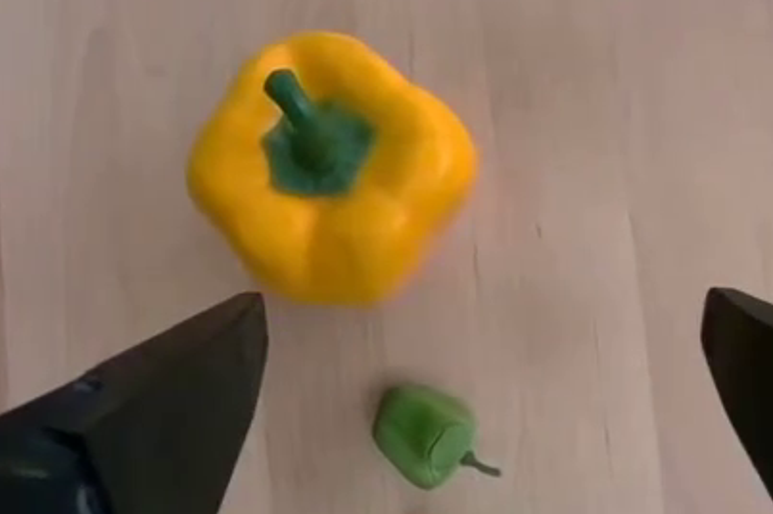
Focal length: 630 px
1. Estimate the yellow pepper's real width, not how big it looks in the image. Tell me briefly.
It's about 6.4 cm across.
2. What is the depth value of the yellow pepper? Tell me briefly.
It's roughly 15.3 cm from the lens.
